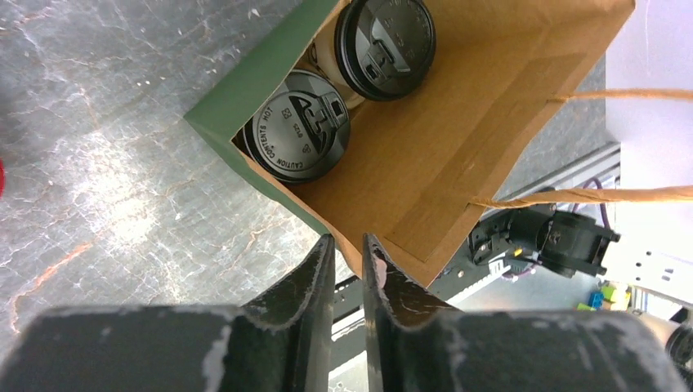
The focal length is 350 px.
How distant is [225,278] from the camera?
0.398m

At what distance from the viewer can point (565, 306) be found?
2.413ft

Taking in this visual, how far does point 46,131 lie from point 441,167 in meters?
0.331

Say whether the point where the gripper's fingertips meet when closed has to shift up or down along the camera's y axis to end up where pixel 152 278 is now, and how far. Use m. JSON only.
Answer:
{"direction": "down", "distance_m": 0.065}

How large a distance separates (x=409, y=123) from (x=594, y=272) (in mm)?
365

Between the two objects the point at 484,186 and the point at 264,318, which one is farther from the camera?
the point at 484,186

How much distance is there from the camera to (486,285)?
604mm

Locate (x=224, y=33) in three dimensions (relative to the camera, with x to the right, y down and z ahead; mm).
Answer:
(-125, -161, 344)

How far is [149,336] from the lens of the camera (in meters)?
0.032

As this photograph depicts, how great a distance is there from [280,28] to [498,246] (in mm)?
462

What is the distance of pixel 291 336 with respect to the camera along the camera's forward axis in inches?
1.71

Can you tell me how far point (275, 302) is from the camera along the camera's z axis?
0.078 metres

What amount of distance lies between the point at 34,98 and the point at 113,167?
78mm

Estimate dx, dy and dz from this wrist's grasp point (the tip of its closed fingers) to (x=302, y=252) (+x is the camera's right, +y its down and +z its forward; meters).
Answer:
(-0.059, 0.050, 0.286)

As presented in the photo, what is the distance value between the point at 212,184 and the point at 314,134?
14.9 cm

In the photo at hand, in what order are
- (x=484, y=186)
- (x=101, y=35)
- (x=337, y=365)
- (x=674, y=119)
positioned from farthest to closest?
(x=674, y=119), (x=337, y=365), (x=101, y=35), (x=484, y=186)

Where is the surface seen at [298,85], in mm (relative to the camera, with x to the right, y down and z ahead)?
(-41, -85, 269)

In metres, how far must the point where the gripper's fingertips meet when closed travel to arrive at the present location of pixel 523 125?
0.121

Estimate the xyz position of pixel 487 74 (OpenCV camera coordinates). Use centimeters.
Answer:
(9.5, -8.6, 24.6)

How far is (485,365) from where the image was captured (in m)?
0.030

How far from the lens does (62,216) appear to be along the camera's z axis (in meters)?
0.318

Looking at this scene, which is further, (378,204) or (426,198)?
(378,204)

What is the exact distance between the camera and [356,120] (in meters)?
0.351

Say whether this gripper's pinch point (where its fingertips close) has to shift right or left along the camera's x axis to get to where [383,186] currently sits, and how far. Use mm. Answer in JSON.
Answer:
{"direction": "right", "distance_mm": 24}

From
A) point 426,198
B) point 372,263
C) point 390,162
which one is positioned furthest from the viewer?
point 390,162

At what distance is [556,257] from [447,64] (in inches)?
13.30
